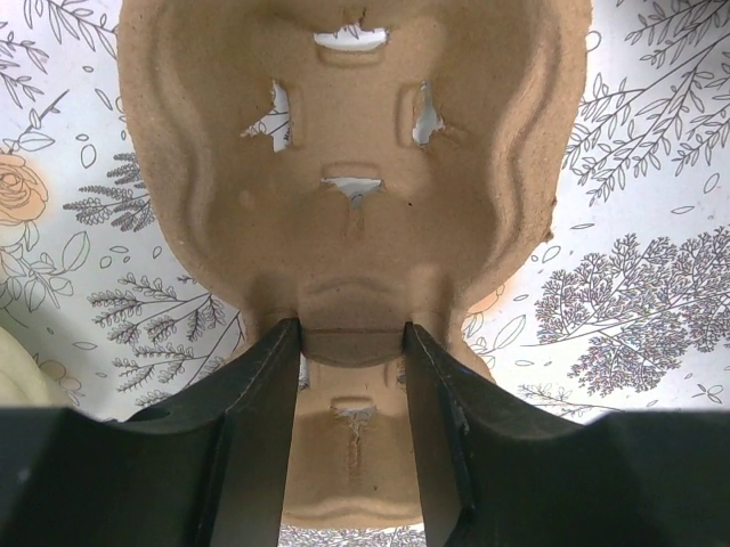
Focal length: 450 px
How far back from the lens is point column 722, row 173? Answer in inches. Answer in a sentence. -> In camera coordinates, point column 722, row 173 has a depth of 6.2 inches.
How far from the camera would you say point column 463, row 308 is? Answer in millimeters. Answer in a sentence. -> In this image, the depth of point column 463, row 308 is roughly 128 millimeters.
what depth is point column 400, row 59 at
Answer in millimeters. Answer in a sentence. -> From the viewpoint of this photo, point column 400, row 59 is 134 millimeters away.
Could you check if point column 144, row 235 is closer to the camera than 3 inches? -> no
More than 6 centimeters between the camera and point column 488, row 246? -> yes
